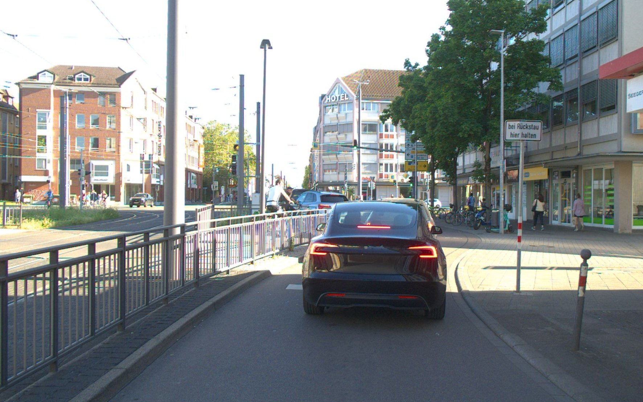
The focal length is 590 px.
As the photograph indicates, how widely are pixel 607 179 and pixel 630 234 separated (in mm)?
5860

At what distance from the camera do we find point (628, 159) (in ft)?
82.7

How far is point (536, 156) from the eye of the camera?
3495cm

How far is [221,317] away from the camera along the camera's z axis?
7.38m

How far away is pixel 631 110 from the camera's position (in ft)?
29.9

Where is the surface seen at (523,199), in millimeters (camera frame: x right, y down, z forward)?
(13201, -111, 38018)

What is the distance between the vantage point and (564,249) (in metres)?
17.4

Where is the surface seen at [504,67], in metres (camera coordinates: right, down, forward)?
(8.91, -6.21, 28.30)

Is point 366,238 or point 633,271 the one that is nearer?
point 366,238

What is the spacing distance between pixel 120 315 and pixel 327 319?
2.31 metres

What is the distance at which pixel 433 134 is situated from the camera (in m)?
30.1

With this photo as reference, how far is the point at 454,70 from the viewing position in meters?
27.5

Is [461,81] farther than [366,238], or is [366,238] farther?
[461,81]

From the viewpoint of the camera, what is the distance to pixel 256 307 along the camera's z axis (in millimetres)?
8028

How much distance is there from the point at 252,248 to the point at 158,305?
4139mm

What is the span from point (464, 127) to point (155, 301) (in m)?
22.4

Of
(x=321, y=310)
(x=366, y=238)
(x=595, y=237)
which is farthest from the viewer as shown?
(x=595, y=237)

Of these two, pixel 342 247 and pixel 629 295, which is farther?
pixel 629 295

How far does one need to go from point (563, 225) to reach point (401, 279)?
26.3 meters

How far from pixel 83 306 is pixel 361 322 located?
10.4 ft

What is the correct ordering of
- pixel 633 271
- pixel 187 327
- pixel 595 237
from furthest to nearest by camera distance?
pixel 595 237, pixel 633 271, pixel 187 327

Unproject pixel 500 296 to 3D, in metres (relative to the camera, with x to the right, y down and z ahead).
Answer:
(2.78, 1.40, 9.01)

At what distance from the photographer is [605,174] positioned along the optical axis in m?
26.7
